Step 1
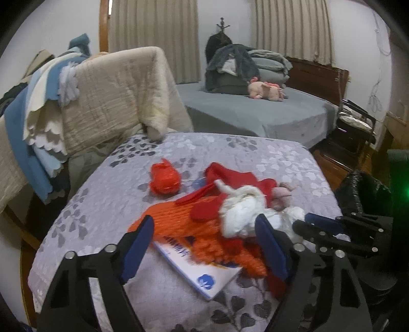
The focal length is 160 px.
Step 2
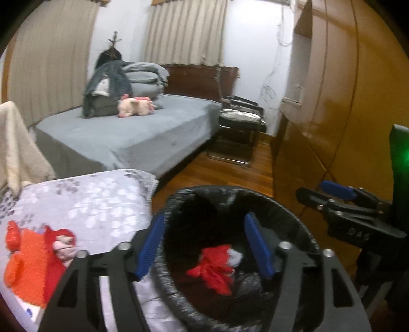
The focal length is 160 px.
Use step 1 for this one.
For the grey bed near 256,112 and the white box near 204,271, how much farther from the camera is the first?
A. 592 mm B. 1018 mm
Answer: A.
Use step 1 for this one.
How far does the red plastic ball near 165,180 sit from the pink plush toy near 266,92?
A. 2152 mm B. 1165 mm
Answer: B.
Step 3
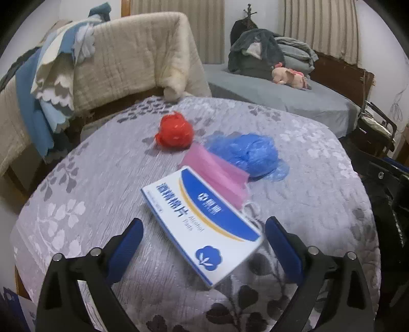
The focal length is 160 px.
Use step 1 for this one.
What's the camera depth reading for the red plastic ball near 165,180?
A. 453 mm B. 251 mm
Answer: B.
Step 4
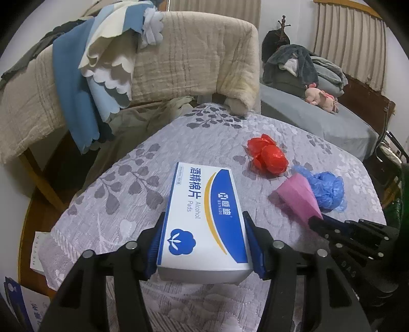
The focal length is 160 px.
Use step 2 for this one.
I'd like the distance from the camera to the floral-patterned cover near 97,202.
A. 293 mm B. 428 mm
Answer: A.
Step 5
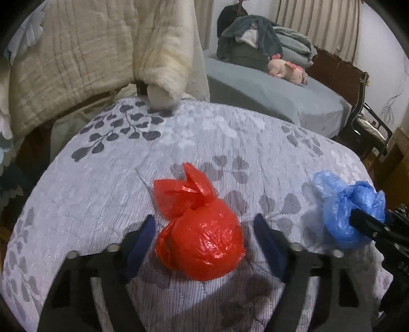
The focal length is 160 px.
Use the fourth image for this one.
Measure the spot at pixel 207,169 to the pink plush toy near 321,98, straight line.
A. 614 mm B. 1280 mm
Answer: B.
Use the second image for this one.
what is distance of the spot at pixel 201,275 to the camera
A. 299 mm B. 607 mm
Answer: A.
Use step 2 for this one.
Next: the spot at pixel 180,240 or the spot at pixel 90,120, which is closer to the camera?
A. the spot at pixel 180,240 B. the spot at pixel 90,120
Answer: A.
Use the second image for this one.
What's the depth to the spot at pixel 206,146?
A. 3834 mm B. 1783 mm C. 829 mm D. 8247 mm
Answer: B.
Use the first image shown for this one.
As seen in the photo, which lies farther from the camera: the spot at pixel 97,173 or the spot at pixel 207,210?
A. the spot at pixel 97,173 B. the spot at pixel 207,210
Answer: A.
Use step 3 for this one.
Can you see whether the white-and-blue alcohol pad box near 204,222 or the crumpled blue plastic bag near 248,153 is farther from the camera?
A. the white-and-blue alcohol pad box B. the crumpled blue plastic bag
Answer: B.
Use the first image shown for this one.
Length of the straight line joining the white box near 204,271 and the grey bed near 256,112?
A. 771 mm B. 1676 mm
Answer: A.
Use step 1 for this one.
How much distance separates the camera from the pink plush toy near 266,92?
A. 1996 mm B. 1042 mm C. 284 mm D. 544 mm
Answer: B.
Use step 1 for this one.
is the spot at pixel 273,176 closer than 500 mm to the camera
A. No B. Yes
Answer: B.
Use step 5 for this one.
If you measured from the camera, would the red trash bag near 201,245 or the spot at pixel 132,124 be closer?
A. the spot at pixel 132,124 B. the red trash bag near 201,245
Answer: B.
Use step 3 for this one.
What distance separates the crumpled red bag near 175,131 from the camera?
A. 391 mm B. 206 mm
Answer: B.
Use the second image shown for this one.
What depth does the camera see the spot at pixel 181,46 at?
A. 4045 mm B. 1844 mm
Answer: B.
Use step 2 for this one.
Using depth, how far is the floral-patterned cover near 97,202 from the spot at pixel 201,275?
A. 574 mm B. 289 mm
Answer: B.
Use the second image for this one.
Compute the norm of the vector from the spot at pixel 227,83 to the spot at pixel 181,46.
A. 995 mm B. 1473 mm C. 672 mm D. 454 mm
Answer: A.
